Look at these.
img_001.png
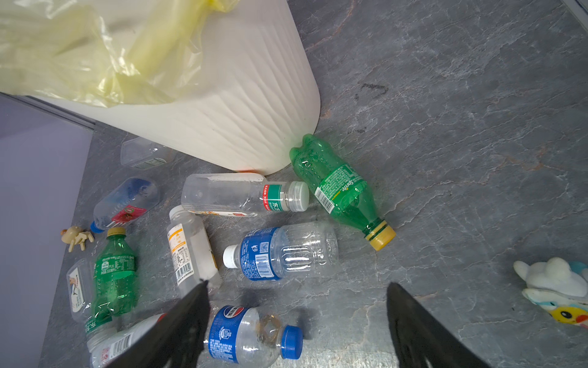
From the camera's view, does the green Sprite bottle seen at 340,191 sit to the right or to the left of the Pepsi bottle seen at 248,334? right
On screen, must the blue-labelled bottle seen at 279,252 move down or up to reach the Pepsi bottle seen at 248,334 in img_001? down
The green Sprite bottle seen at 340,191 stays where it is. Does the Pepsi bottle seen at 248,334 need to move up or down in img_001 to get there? up
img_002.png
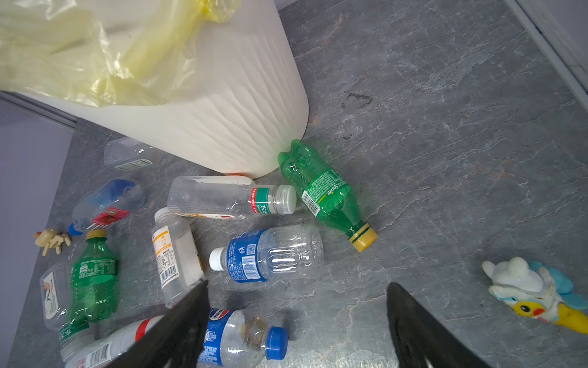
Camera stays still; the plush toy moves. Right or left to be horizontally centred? left
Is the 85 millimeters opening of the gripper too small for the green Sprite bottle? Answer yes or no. no
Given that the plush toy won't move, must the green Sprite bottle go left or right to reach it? right
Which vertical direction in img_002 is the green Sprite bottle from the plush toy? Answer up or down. up
